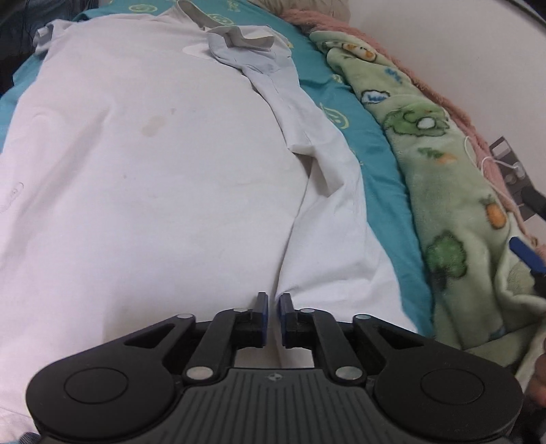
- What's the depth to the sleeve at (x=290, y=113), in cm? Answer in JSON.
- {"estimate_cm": 29.8}
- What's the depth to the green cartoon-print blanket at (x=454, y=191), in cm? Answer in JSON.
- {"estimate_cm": 33.7}
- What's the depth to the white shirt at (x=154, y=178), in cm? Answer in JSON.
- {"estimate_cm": 18.5}
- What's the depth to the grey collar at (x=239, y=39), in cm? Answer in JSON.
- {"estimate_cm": 31.8}
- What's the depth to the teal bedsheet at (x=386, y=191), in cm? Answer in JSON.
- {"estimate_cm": 40.4}
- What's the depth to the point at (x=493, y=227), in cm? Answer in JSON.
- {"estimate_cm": 29.0}
